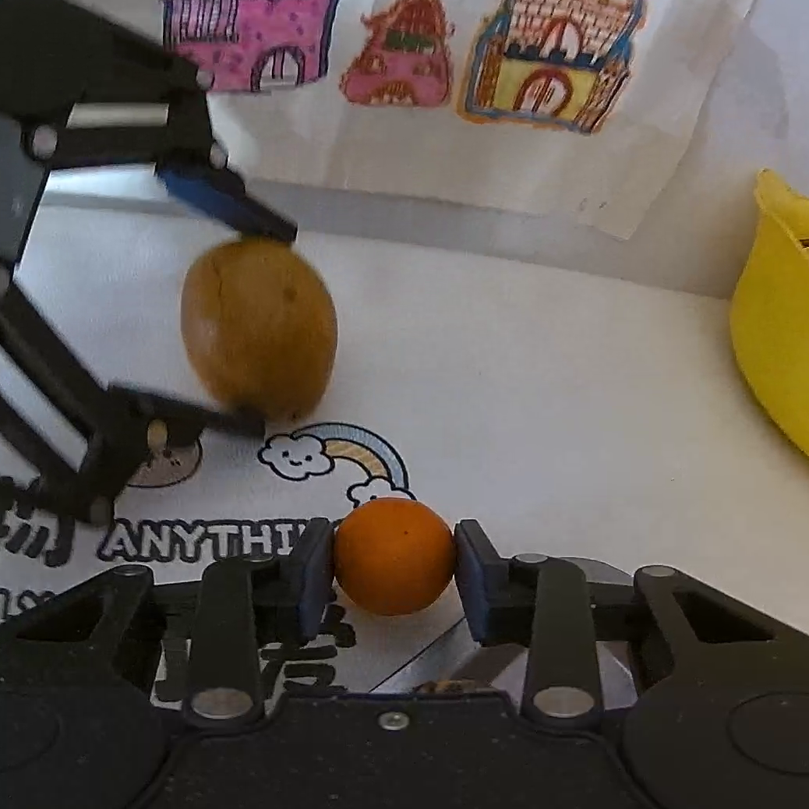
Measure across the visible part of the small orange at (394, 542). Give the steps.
True span ≈ 2.8 cm
Opposite edges: (394, 497), (394, 617)
Span in the image = 617 - 497 = 120 px
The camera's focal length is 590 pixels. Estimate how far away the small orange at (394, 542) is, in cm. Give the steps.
Distance = focal length · true span / span in the image = 590 · 2.8 / 120 = 13.8 cm
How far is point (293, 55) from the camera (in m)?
0.207
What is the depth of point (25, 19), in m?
0.105
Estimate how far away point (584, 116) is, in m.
0.243
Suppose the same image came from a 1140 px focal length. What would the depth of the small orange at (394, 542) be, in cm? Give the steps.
Distance = focal length · true span / span in the image = 1140 · 2.8 / 120 = 26.6 cm
